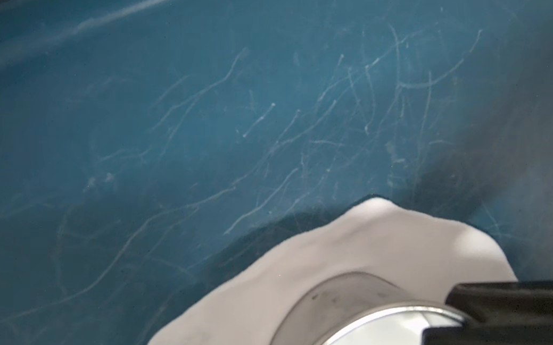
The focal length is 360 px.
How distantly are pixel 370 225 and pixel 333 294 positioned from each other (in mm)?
26

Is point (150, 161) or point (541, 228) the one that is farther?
point (541, 228)

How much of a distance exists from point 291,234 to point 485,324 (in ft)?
0.191

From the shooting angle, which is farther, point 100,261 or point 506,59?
point 506,59

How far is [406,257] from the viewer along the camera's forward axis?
4.71 inches

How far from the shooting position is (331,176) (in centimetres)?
11.8

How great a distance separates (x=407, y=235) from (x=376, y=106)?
4.2 cm

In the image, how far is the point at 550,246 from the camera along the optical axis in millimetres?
131

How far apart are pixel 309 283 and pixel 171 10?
90mm

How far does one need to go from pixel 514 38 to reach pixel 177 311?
0.482 ft

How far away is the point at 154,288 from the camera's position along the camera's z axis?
0.108m

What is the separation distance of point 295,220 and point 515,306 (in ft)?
0.209

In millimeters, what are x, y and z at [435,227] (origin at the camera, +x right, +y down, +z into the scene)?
(55, 18, 123)

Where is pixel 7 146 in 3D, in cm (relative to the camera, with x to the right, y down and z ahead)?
(-7.6, -0.7, 10.3)

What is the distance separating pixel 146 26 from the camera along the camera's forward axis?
0.364 feet

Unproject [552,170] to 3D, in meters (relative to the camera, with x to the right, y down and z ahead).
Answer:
(0.103, 0.000, 0.133)

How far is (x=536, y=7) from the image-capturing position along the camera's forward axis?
13.4 cm

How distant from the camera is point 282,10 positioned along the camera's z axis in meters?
0.117

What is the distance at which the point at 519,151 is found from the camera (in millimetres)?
131

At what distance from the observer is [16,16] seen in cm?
10.3
